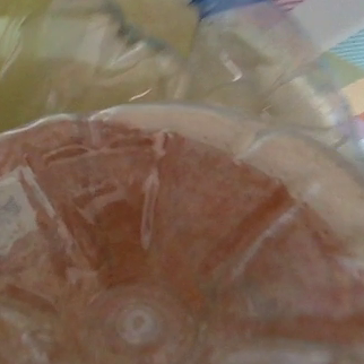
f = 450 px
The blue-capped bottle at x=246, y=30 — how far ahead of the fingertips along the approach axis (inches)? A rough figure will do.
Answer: Projected onto the approach axis, the distance from the fingertips to the blue-capped bottle at x=246, y=30 comes to 4 in.
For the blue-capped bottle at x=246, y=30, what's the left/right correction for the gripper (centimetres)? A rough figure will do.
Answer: The arm's lateral step to align the jaws with the blue-capped bottle at x=246, y=30 is 3 cm to the right.
